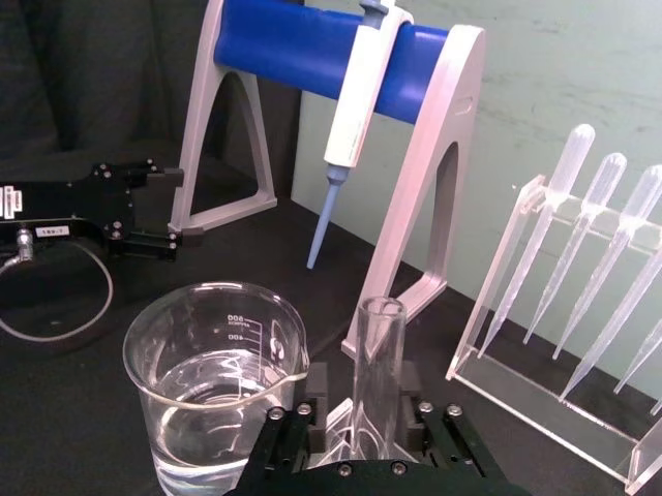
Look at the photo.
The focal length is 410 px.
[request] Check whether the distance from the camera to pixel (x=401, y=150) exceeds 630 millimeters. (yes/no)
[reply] yes
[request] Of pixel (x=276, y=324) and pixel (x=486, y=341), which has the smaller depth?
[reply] pixel (x=276, y=324)
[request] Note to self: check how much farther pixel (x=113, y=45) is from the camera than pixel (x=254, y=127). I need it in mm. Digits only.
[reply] 146
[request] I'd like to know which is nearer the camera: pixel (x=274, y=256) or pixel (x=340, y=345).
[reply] pixel (x=340, y=345)
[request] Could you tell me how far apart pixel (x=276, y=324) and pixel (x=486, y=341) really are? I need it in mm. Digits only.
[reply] 194
